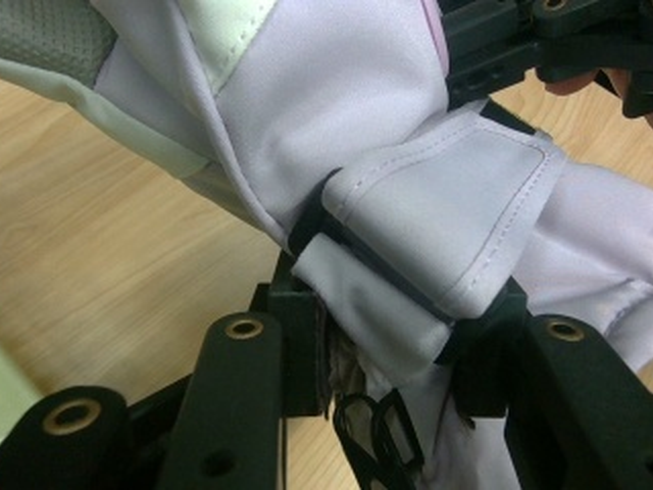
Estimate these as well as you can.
[request] How far is the spot at pixel (309, 164) from where the picture was taken? Use centimetres.
[reply] 8.1
[request] Determine whether the spot at pixel (586, 284) or the spot at pixel (94, 348) is closer to the camera.
[reply] spot at pixel (586, 284)
[request] How far does the camera sit from the spot at pixel (305, 166)? Use centimetres.
[reply] 8.1
[request] The spot at pixel (515, 160) — depth? Use centimetres.
[reply] 8.5
[request] From the viewpoint of this shot, is the spot at pixel (321, 390) under 10 cm away? Yes or no?
[reply] Yes.
[request] Would you say the spot at pixel (356, 354) sits under 20 cm away from the camera? Yes or no?
[reply] Yes.
[request] how far is the spot at pixel (515, 160) from the spot at pixel (356, 354) in real life
Use centimetres.
[reply] 4.9
[request] What's the straight distance from the spot at pixel (586, 284) over to the spot at pixel (94, 348)? Use centimetres.
[reply] 24.1
